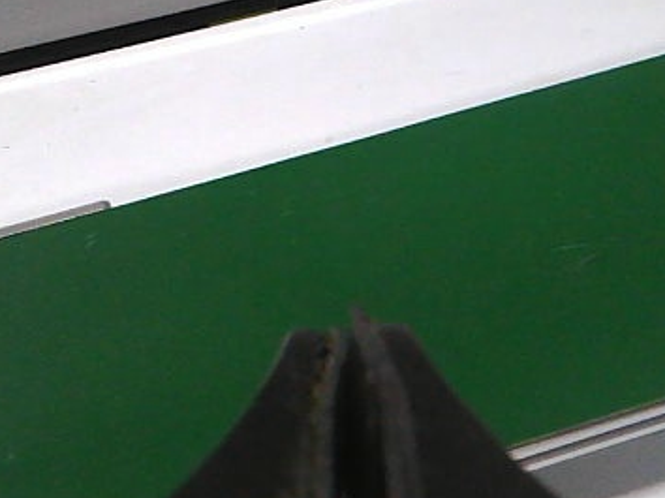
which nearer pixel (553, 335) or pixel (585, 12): pixel (553, 335)
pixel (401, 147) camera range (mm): 387
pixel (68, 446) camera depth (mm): 325
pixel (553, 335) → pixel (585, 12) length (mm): 268
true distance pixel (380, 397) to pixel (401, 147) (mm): 295
